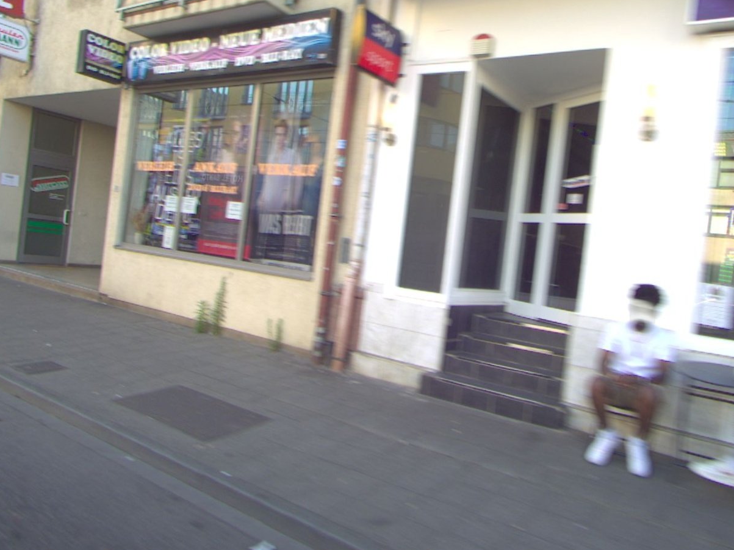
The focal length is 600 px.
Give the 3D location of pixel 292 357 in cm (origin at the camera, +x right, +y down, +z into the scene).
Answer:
(-83, 90, 701)

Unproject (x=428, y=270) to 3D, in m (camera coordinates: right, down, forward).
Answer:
(0.61, -0.04, 5.86)

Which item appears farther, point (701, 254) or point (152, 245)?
point (152, 245)

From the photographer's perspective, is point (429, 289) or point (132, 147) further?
point (132, 147)

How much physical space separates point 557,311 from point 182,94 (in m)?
6.11

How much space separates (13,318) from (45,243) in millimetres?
5280

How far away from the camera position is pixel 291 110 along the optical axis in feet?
25.6

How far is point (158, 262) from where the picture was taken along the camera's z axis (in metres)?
8.76

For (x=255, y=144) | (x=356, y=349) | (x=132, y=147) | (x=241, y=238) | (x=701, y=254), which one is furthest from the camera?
(x=132, y=147)

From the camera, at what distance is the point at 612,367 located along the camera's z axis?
4352 mm

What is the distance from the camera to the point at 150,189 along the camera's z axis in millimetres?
9669

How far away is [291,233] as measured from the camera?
25.1 feet

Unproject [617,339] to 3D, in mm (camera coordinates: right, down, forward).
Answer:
(1852, 459, 4317)

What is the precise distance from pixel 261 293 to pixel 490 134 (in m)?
3.29

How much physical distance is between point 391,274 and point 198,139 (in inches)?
171

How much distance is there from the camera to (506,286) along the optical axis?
22.3 feet

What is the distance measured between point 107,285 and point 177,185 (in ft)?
5.98

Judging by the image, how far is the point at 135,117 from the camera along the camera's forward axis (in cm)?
937

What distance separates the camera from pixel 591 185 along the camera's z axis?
5.76 m

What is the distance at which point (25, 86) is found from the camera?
37.7ft

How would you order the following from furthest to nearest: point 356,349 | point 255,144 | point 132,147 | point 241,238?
point 132,147 → point 241,238 → point 255,144 → point 356,349

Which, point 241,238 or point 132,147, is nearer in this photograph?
point 241,238

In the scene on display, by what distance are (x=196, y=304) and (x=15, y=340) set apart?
2.02 metres
